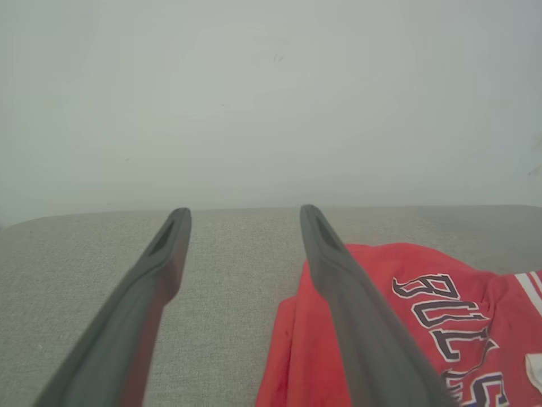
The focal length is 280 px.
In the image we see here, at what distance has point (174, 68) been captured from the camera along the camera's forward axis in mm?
513

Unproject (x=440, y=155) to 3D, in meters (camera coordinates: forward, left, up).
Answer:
(0.688, -0.412, 0.118)

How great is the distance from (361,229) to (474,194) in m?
0.525

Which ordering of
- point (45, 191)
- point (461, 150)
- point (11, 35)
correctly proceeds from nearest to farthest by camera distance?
point (11, 35) → point (45, 191) → point (461, 150)

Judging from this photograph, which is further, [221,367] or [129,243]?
[129,243]

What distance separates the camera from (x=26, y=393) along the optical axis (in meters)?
0.203

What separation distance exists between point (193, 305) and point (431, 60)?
2.145ft

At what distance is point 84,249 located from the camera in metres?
0.361

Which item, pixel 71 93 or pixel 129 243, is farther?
pixel 71 93

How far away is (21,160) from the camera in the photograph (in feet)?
1.790

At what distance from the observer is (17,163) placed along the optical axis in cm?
54.6

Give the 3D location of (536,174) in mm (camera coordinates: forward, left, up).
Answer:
(774, -737, 79)

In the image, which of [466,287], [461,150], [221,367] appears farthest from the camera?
[461,150]

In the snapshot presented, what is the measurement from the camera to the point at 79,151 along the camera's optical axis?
1.822ft

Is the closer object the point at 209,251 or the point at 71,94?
the point at 209,251

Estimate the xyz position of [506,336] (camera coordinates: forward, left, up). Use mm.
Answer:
(244, -205, -115)

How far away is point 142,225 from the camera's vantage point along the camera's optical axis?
42.3 cm

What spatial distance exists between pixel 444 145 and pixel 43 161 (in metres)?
0.905

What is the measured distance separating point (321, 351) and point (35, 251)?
1.257 feet

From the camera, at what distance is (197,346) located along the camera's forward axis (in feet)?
0.814

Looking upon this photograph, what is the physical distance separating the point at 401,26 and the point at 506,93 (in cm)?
32.3

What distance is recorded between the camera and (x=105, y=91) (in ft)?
1.679

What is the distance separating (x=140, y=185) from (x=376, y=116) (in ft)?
1.790
